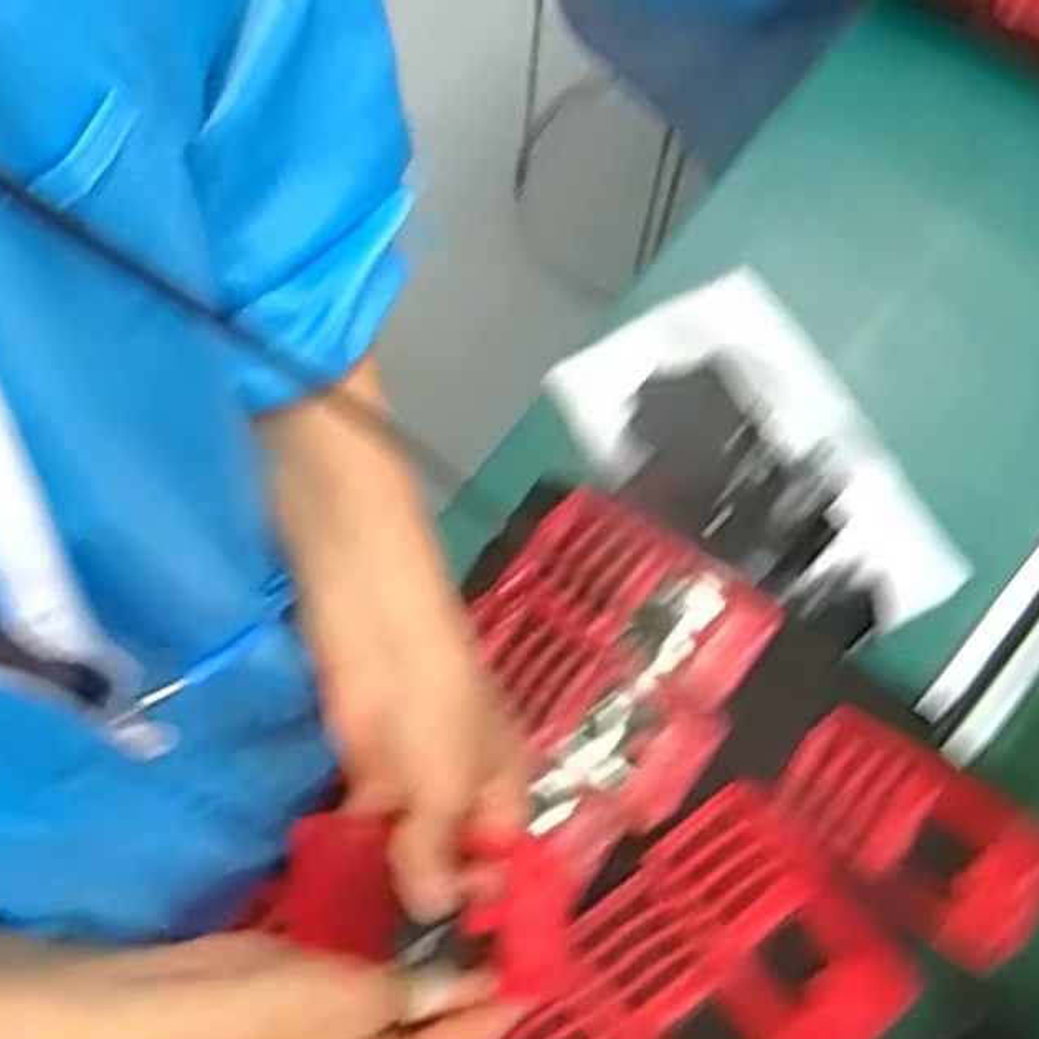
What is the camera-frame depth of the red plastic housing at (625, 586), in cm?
61.6
